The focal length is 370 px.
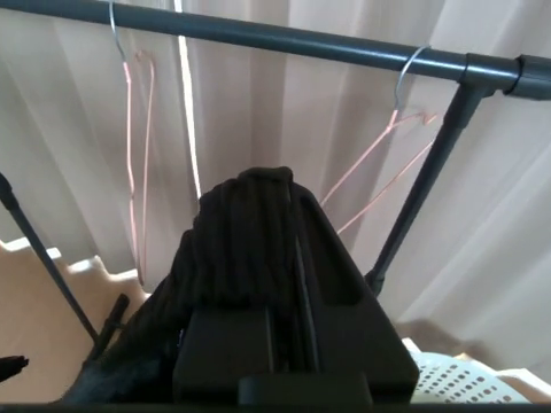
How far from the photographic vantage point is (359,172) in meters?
0.805

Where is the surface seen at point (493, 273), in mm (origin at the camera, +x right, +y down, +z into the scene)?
(529, 164, 960)

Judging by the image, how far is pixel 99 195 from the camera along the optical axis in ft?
3.621

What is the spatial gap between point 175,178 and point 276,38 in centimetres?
67.2

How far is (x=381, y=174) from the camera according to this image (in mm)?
773

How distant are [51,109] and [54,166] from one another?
0.770 ft

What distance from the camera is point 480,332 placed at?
3.808 feet

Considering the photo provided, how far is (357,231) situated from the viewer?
2.979ft

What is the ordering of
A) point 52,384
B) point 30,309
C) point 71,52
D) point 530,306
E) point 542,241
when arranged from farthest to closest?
point 30,309 > point 52,384 > point 530,306 > point 542,241 > point 71,52

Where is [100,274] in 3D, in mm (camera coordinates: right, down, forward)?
(-737, 287, 1523)

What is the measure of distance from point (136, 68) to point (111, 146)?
9.17 inches

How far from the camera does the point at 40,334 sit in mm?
1340

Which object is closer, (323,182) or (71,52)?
(71,52)

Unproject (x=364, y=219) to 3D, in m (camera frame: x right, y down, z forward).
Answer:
(0.199, 0.029, 0.871)

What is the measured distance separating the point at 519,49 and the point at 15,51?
94.0 cm

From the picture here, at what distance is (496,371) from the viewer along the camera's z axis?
1.349 meters

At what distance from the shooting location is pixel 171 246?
49.43 inches

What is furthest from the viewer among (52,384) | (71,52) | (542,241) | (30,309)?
(30,309)

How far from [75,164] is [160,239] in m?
0.358

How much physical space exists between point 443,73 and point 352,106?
1.224 feet

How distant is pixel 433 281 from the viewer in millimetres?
1024

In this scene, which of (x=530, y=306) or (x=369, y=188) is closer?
(x=369, y=188)

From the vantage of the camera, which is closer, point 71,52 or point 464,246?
point 71,52
